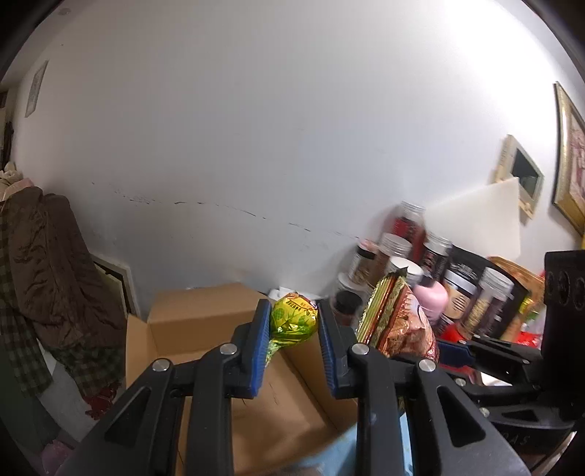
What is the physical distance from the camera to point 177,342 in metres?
0.309

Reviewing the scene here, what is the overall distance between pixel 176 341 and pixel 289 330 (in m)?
0.294

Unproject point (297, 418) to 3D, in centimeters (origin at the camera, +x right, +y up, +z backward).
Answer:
(1.0, -25.5, -26.5)

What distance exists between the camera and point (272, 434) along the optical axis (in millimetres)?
234

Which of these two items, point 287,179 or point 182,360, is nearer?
point 182,360

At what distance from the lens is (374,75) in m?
0.353

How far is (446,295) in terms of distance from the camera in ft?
1.280

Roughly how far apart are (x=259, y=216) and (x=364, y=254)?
0.824 feet

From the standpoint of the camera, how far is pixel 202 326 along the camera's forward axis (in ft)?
1.045

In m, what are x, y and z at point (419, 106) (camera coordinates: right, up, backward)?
(0.283, 0.310, -0.361)

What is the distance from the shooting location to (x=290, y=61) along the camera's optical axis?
1.200 feet

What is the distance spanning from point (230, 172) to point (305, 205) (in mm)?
189

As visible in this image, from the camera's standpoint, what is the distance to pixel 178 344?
31.2cm

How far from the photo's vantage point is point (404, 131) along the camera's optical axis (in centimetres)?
39.2

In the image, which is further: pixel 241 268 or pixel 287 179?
pixel 241 268

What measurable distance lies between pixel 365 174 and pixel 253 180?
0.247 meters

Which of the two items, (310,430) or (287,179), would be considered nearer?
(310,430)

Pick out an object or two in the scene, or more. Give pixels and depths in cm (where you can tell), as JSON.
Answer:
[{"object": "coat", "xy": [47, 264]}, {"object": "small yellow-green foil snack", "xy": [293, 319], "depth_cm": 10.6}, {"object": "open cardboard box", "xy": [204, 315], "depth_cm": 31.6}]
